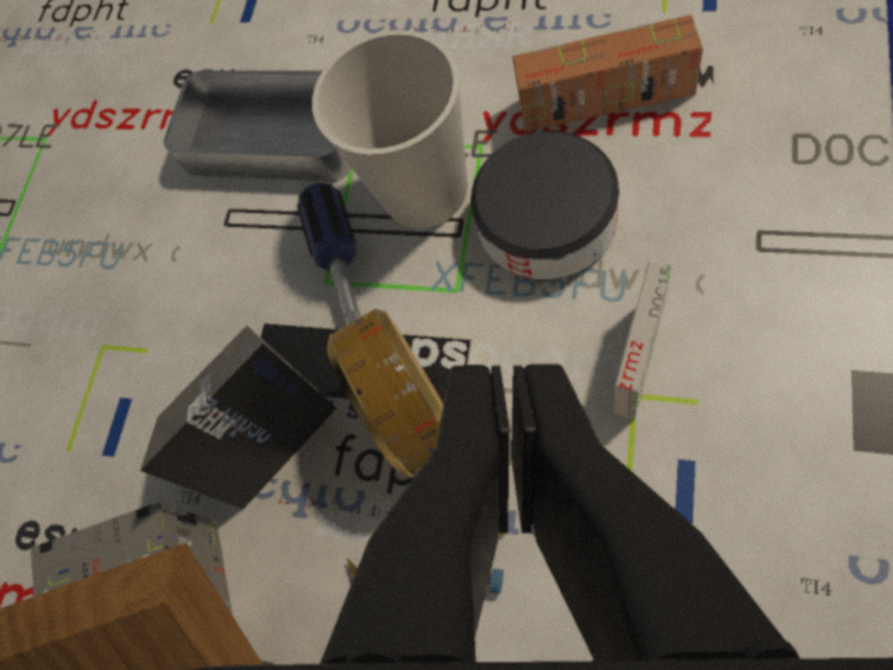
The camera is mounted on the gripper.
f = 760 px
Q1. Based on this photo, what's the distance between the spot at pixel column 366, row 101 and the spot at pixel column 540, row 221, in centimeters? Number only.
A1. 12.6

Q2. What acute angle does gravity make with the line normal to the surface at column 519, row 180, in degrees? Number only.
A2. 0

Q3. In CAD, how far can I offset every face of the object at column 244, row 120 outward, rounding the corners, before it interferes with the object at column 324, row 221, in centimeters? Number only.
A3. 1.5

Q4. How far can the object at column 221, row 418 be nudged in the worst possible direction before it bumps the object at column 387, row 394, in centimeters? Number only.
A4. 2.0

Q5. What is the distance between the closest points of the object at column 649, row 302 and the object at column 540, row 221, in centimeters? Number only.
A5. 3.6

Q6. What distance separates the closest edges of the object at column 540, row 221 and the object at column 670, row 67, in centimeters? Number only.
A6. 2.4

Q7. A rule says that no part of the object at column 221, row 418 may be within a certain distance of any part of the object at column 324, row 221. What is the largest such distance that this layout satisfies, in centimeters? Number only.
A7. 3.7

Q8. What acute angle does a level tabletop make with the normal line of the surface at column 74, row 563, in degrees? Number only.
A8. 90

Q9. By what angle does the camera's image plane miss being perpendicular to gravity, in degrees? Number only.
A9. 25

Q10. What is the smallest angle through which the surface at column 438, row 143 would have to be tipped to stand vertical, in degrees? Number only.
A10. 7

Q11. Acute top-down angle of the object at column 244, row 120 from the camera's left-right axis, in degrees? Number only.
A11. 10

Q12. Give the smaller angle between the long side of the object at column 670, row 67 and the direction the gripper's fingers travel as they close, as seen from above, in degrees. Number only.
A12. 6

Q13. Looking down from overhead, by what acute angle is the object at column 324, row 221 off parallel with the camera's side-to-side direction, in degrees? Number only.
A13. 72

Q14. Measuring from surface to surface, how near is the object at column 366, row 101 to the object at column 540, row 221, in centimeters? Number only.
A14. 0.9

